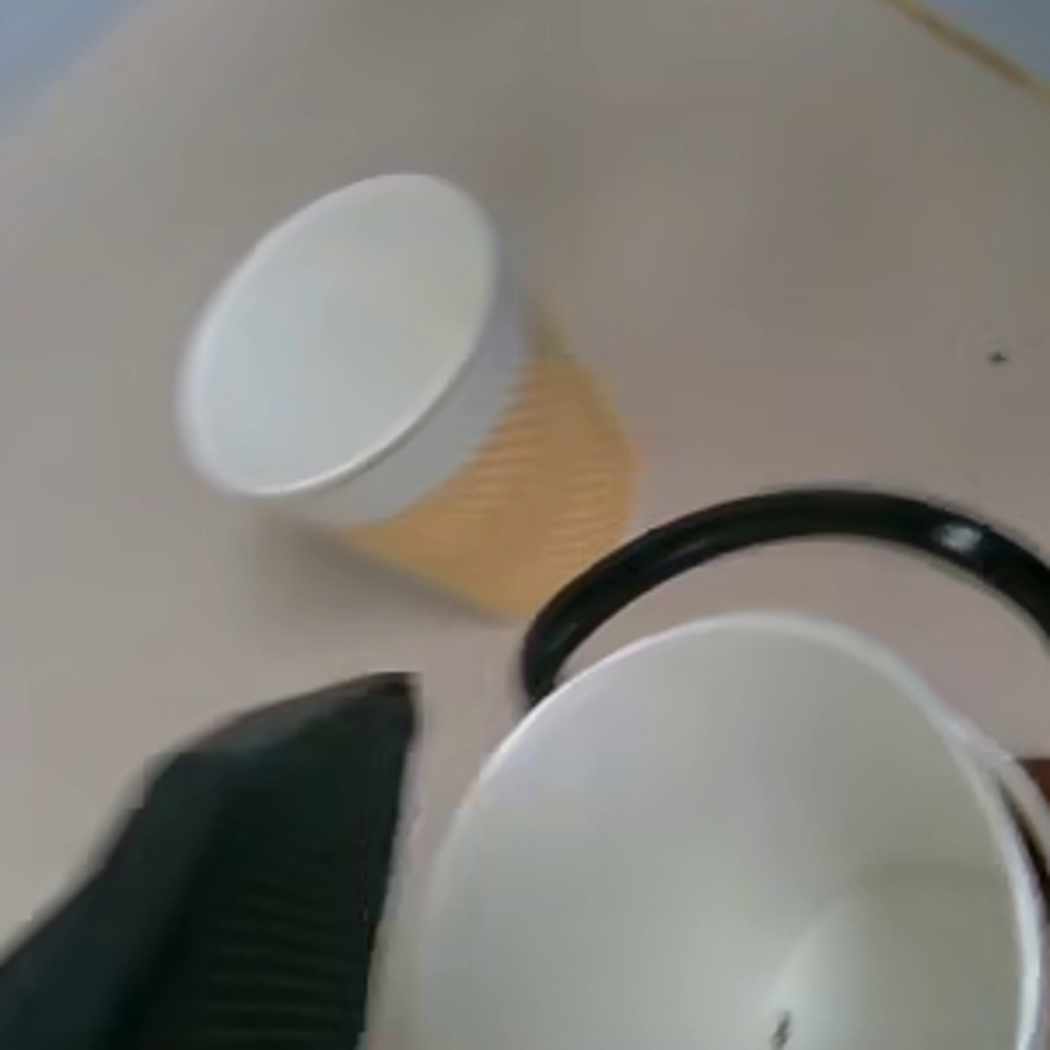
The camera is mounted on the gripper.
From one end to the other, the cup located at 334,372 is roughly 3.8in.
Width-wise, the cup located at 334,372 comes in at 2.6in.
Along the camera's viewing axis, the cup located at 334,372 is 10.6in out.
